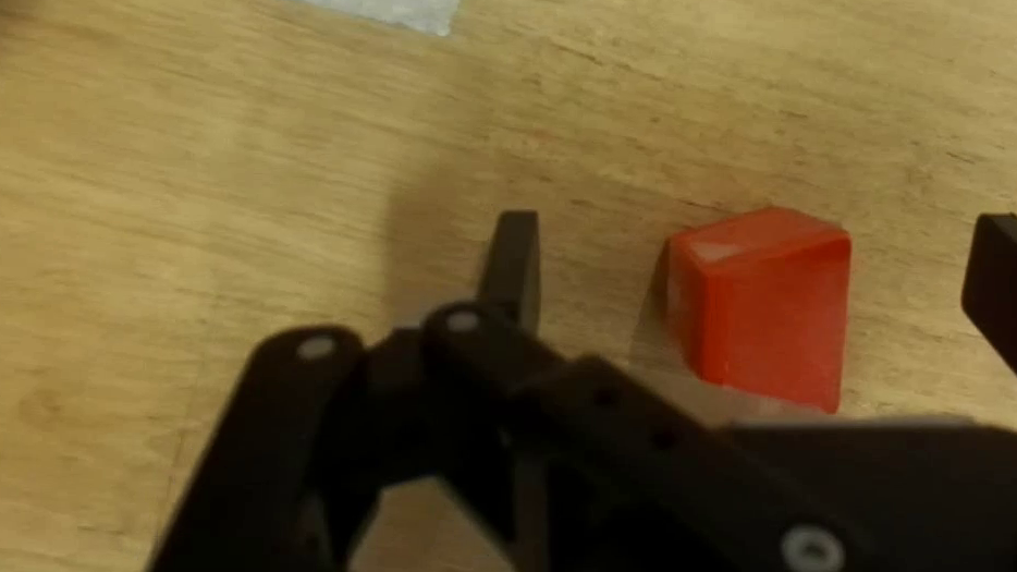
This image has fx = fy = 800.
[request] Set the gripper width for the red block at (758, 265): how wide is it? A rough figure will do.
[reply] 41 mm
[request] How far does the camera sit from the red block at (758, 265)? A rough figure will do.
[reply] 171 mm
